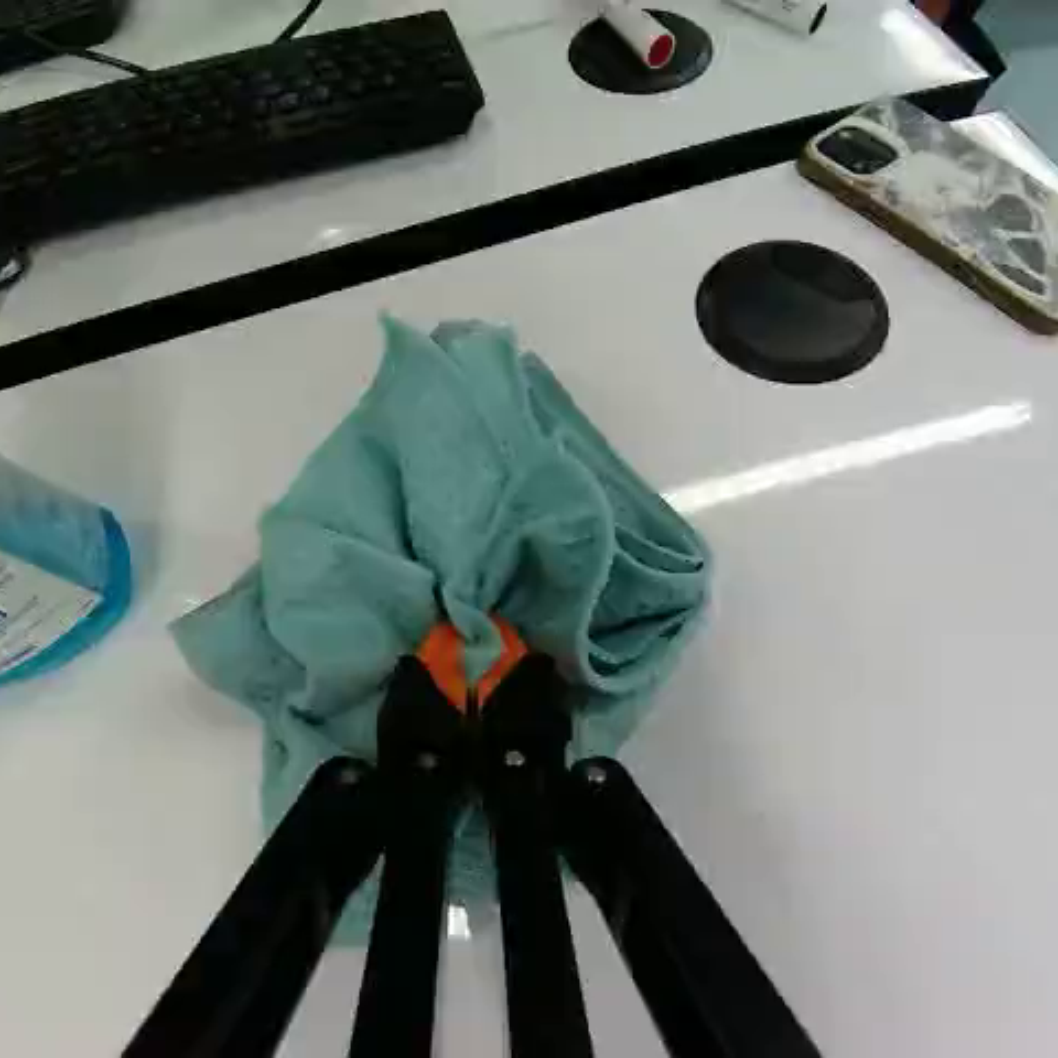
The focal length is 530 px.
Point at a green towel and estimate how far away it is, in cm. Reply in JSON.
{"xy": [459, 474], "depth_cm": 15.4}
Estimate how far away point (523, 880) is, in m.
0.099
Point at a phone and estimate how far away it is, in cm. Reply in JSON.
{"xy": [977, 208], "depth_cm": 26.1}
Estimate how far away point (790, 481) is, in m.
0.231
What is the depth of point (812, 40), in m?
0.325
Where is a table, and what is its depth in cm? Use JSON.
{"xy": [933, 598], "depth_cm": 20.8}
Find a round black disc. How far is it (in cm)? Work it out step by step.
Location: (792, 311)
Edge pixels: (697, 312), (887, 312)
Size in pixels = 887 - 697 = 190 px
Physical size ≈ 9.0 cm
Distance = focal length * physical size / size in pixels = 530 * 9.0 / 190 = 25.1 cm
